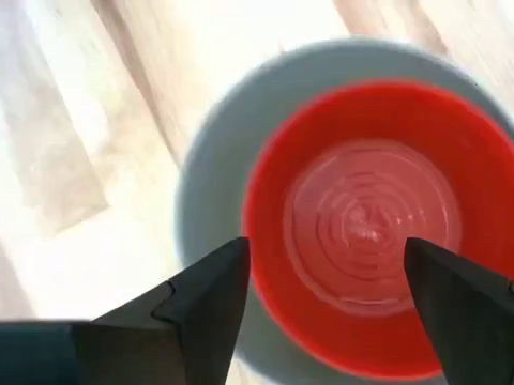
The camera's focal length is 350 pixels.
Prompt: depth from camera for the red bowl located at 382,214
Response: approx. 16.2 cm

Prompt: In gripper coordinates, how is the larger pale grey bowl located at 210,183 offset from the fingertips?
Response: left 4.9 cm; up 0.8 cm; forward 4.9 cm

Prompt: Give the lateral move that would center the gripper on the red bowl located at 382,214.
Response: right 2.9 cm

